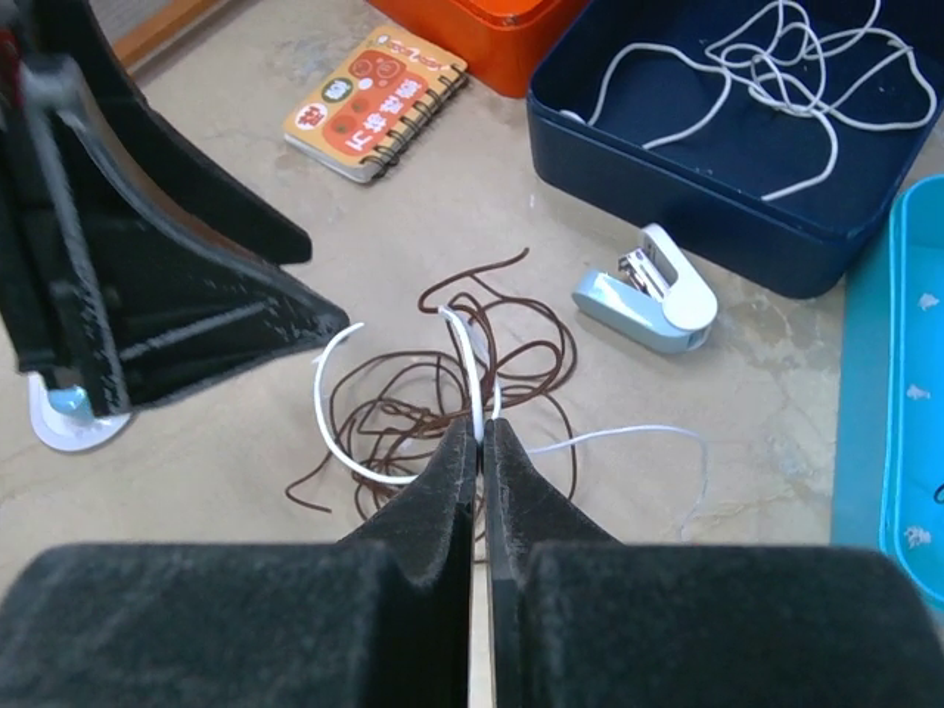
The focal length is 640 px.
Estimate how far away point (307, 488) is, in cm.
32.7
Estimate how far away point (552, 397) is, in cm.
32.7
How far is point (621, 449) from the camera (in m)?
0.312
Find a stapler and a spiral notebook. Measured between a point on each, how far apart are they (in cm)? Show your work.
Stapler: at (655, 303), depth ≈ 31.1 cm
Spiral notebook: at (356, 124), depth ≈ 40.1 cm
Difference in the image plane ≈ 20.3 cm
Depth difference = 40.1 - 31.1 = 9.0 cm
Total distance = √(difference in the image plane² + depth difference²) = √(20.3² + 9.0²) = 22.2 cm
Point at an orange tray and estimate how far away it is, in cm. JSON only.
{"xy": [499, 33], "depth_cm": 36.2}
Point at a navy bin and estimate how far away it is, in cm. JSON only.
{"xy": [689, 188], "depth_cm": 30.4}
